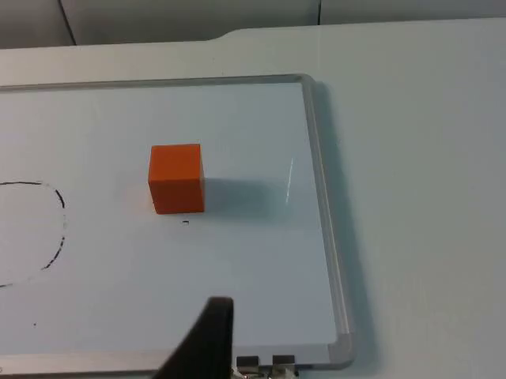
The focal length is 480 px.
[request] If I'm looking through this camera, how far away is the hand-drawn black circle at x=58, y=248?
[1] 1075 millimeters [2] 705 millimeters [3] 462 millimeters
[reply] 3
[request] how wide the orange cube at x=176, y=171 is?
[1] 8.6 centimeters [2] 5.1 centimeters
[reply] 2
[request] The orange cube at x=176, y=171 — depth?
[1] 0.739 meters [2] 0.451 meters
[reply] 2
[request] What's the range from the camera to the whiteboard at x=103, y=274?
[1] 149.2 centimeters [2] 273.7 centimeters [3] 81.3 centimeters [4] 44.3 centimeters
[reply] 4
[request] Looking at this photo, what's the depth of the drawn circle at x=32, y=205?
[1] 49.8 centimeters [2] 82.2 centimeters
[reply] 1
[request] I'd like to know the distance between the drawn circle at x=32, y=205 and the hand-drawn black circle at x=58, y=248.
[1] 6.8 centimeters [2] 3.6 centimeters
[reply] 1
